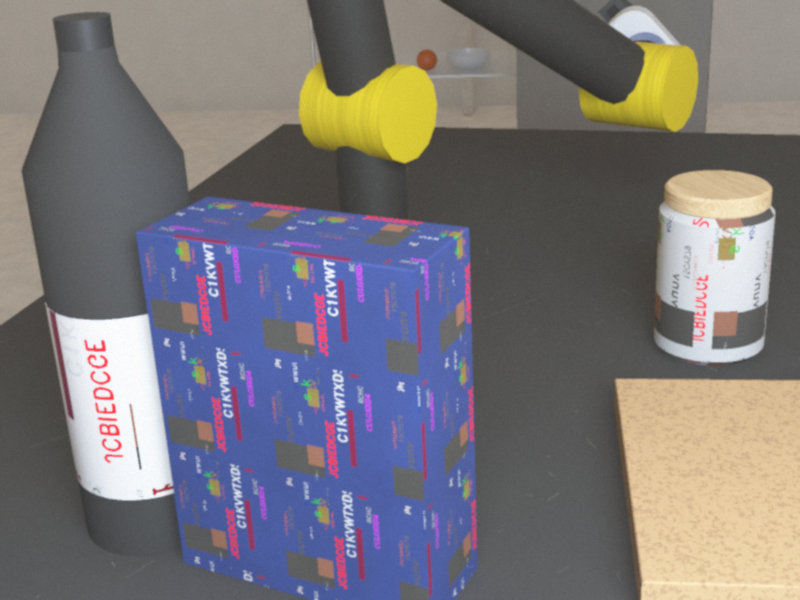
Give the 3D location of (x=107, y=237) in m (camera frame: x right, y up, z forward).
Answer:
(-0.155, 0.033, 0.602)

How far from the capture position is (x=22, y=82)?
455.8cm

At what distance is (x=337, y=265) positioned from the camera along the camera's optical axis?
1.770 feet

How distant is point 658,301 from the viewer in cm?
88.8

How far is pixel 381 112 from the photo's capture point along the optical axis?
89.3cm

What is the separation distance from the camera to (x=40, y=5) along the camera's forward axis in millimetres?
4424

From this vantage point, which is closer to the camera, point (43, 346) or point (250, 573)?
point (250, 573)

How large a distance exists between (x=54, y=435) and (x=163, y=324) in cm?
26.4

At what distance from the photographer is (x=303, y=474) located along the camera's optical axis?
0.600 m

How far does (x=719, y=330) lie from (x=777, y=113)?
344.1 cm

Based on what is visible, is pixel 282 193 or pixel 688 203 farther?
pixel 282 193

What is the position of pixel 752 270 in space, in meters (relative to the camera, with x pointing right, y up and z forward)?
(0.261, 0.022, 0.843)

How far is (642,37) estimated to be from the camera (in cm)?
116.1

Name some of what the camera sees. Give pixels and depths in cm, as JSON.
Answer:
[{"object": "jar", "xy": [713, 266], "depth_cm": 83.8}]

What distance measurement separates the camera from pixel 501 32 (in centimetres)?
96.2

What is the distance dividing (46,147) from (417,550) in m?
0.286

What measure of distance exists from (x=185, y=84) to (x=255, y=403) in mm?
4055

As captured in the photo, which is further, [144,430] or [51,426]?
[51,426]
